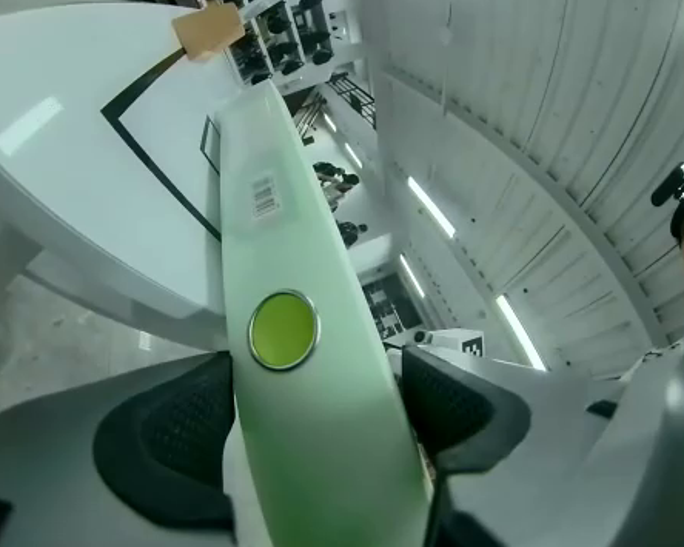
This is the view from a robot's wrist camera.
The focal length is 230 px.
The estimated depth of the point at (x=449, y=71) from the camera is 2.18m.
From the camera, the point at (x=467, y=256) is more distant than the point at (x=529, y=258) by 1.33m.
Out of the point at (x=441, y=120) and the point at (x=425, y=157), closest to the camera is the point at (x=441, y=120).
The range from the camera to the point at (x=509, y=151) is 1.87m.
